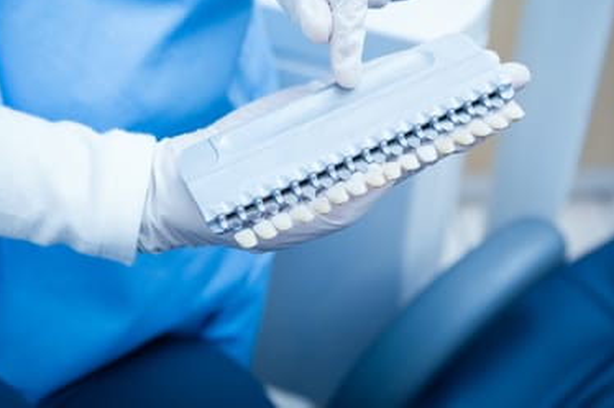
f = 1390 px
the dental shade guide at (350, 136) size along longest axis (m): 0.19
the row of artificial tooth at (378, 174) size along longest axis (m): 0.17
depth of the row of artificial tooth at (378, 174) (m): 0.76
